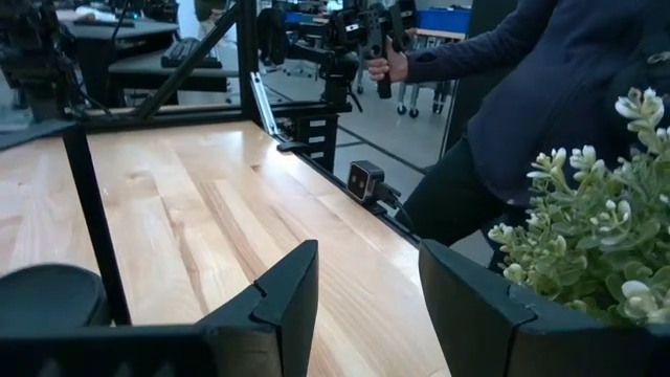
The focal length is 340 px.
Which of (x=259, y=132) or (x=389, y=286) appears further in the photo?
(x=259, y=132)

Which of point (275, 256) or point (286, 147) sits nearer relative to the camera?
point (275, 256)

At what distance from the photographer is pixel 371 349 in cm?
26.3

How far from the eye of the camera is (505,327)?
6.1 cm

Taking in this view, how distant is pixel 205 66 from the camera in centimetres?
93.0

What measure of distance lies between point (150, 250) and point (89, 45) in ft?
2.658

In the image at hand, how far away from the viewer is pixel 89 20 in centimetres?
97.9

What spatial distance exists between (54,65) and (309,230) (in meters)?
0.537

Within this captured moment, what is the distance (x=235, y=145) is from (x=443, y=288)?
1.933ft

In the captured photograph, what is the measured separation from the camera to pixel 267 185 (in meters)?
0.490

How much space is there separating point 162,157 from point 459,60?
592 millimetres

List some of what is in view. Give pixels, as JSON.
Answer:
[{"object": "person", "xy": [544, 95]}]

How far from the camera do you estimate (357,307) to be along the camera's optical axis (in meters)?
0.300

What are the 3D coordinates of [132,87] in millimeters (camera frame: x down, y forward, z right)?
(-283, 910, -557)

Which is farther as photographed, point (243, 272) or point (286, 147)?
point (286, 147)

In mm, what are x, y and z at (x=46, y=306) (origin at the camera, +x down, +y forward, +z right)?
(61, 179, -156)

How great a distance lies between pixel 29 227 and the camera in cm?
36.0

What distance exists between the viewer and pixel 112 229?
369 mm
